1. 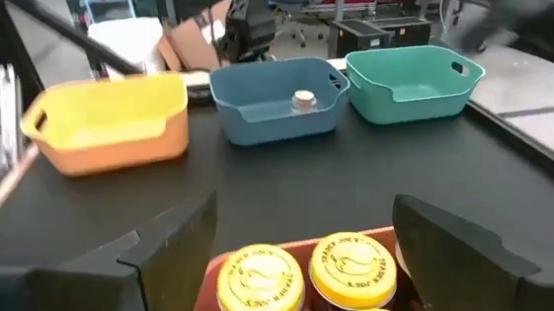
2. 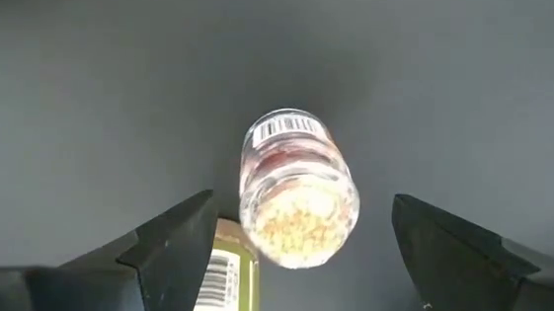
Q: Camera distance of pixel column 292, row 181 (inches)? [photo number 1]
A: ~16.5 inches.
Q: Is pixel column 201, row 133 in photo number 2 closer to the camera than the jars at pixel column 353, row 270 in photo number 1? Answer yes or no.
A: Yes.
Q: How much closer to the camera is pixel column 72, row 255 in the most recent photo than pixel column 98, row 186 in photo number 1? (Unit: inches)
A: 9.7 inches.
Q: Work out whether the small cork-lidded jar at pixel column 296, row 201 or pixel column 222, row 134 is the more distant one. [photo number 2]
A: Pixel column 222, row 134.
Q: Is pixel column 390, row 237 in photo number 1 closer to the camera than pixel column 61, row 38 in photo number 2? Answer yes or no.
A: No.
